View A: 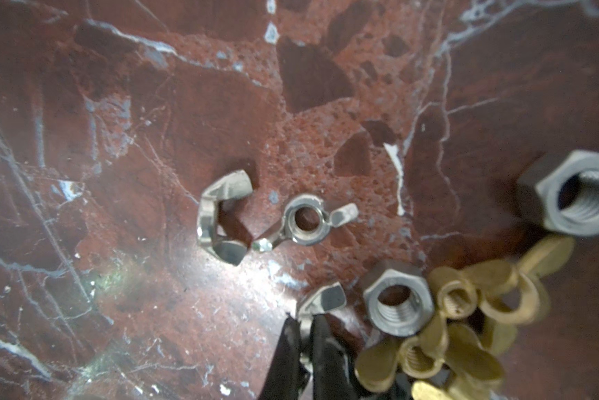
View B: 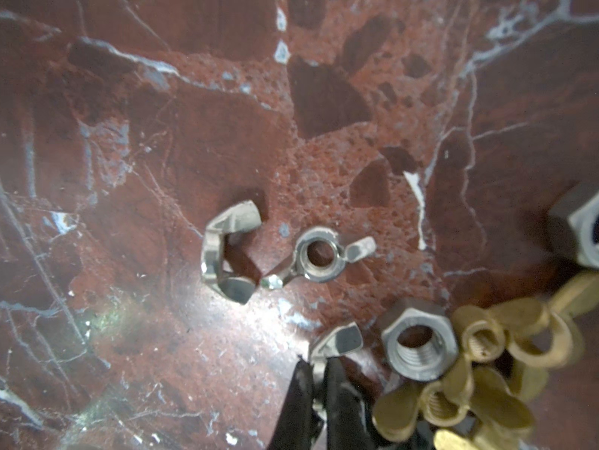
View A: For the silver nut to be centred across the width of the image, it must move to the left.
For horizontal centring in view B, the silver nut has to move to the left.
